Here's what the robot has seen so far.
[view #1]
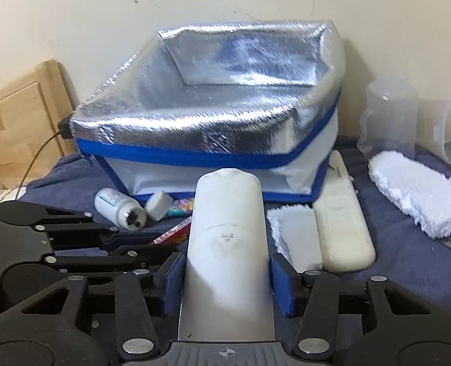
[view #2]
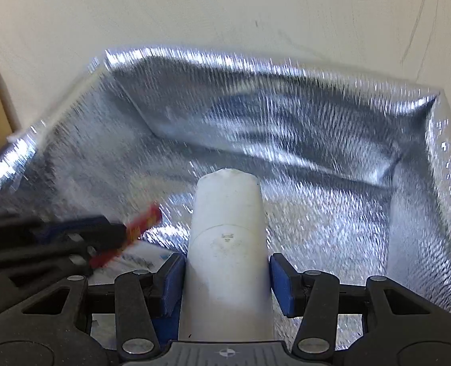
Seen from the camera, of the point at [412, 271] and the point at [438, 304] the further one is the point at [412, 271].
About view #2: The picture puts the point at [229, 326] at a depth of 9.8 centimeters.
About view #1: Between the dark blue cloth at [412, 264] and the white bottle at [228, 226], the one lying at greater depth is the dark blue cloth.
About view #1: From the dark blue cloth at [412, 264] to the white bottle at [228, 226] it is 18.0 centimeters.
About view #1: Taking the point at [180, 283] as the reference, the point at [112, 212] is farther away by 21.3 centimeters.
